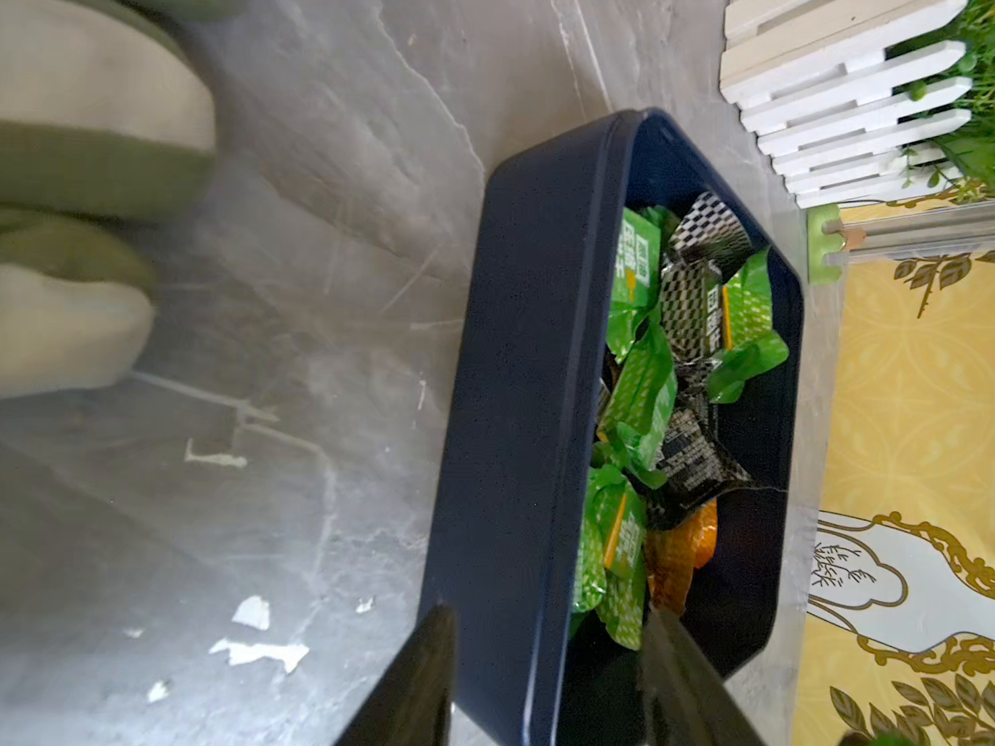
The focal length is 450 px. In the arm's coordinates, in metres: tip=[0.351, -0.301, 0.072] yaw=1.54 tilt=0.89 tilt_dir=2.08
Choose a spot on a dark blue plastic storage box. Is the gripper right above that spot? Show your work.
Dark blue plastic storage box: pixel (549, 694)
Spot straight below the gripper: (384, 541)
Offset right in the picture ~ 0.015 m
Offset up in the picture ~ -0.027 m
Picture right, in the arm's axes = (cos(yaw), sin(yaw)) = (cos(1.54), sin(1.54)) = (0.031, 1.000)
Picture up, in the arm's axes = (-sin(yaw), cos(yaw)) = (-1.000, 0.031)
Move = offset right * picture right + offset up * picture up = 0.015 * (0.031, 1.000) + (-0.027) * (-1.000, 0.031) = (0.027, 0.014) m
New position = tip + move = (0.351, -0.301) + (0.027, 0.014) = (0.378, -0.287) m
Distance to move = sqrt(0.027**2 + 0.014**2) = 0.030 m
Lined up (within 0.02 m)? 0.030 >= 0.02, so no
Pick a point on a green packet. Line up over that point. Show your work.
Green packet: pixel (756, 348)
Spot straight below the gripper: (384, 541)
Offset right in the picture ~ 0.154 m
Offset up in the picture ~ 0.056 m
Picture right, in the arm's axes = (cos(yaw), sin(yaw)) = (cos(1.54), sin(1.54)) = (0.031, 1.000)
Picture up, in the arm's axes = (-sin(yaw), cos(yaw)) = (-1.000, 0.031)
Move = offset right * picture right + offset up * picture up = 0.154 * (0.031, 1.000) + 0.056 * (-1.000, 0.031) = (-0.051, 0.156) m
New position = tip + move = (0.351, -0.301) + (-0.051, 0.156) = (0.300, -0.145) m
Distance to move = sqrt((-0.051)**2 + 0.156**2) = 0.164 m
Lined up before the move (within 0.02 m)? 0.164 >= 0.02, so no
